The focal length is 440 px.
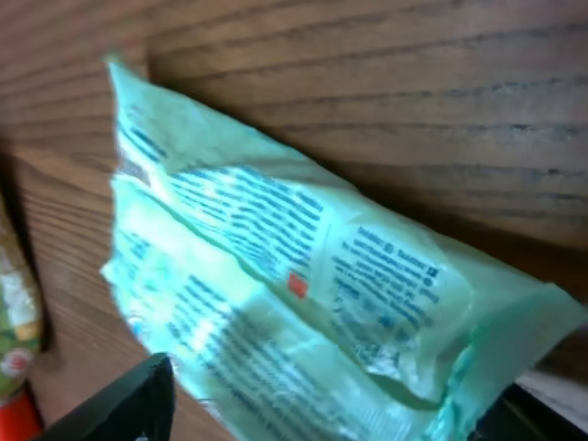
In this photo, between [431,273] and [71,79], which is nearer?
[431,273]

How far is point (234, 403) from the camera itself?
107mm

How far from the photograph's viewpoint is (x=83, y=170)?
18.0 centimetres

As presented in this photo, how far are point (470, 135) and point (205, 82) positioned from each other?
7.6 centimetres

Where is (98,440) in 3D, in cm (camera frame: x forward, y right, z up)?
(6.6, -2.9, -3.2)

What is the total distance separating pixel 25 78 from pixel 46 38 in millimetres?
26

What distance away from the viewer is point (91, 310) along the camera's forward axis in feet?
0.693

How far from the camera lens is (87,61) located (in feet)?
0.519

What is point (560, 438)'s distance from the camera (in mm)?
59

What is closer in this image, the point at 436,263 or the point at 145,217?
the point at 436,263

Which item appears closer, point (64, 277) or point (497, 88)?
point (497, 88)

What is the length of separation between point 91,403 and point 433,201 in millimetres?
77

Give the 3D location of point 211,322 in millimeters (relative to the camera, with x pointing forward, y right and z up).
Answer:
(111, -20, -25)

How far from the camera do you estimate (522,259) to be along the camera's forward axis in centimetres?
9.0

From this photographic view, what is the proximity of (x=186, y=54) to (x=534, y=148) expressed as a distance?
9.7 cm

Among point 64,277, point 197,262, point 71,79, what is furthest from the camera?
point 64,277

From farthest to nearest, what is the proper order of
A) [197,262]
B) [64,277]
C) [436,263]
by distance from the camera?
[64,277], [197,262], [436,263]

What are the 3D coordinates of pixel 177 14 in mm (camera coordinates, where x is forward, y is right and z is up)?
(127, -33, 59)

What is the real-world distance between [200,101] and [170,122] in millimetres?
19

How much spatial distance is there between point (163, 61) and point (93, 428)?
10.7cm

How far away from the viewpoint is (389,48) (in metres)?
0.094

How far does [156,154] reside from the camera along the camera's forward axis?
0.113 meters

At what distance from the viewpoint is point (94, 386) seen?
237 mm
